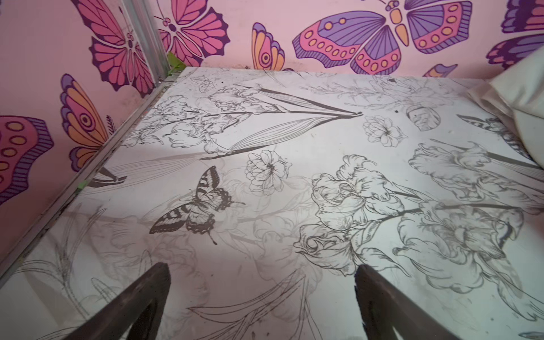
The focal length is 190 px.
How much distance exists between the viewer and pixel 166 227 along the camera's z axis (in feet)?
0.608

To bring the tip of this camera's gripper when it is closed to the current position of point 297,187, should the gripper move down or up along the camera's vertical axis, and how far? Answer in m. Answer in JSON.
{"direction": "up", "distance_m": 0.029}

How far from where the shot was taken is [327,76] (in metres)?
0.373

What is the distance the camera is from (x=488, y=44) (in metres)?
0.350

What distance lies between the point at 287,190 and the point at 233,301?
10.7cm

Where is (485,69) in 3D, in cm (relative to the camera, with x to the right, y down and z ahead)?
(44.0, -17.8, 37.6)

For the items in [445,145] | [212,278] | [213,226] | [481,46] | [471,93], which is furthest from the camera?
[481,46]

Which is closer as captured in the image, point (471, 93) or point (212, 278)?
point (212, 278)

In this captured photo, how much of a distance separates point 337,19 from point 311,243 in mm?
373

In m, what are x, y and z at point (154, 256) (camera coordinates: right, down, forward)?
(-0.096, 0.075, 0.168)

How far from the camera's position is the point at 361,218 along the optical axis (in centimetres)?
18.7

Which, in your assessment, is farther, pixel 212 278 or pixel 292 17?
pixel 292 17

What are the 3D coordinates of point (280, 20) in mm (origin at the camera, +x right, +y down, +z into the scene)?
(34, -257, 359)

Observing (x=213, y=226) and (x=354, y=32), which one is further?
(x=354, y=32)

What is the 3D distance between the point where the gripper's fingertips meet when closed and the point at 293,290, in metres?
0.073

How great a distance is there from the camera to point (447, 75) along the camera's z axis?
1.276 ft

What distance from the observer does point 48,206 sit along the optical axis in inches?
9.84

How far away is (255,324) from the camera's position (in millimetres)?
137

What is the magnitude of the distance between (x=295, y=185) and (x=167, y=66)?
40.4 cm

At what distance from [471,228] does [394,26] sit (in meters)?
0.340

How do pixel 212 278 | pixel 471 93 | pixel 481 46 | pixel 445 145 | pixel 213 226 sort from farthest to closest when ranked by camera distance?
pixel 481 46, pixel 471 93, pixel 445 145, pixel 213 226, pixel 212 278

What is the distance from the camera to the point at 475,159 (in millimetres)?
231

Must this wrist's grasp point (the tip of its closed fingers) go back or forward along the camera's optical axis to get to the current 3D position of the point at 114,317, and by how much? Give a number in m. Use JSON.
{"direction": "back", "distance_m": 0.035}

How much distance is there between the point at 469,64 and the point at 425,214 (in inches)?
15.14

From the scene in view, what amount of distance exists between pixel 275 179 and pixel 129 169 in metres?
0.178

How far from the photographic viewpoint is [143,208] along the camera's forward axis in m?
0.199

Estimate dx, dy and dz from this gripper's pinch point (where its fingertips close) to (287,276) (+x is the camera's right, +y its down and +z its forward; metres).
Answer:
(0.020, 0.034, 0.061)
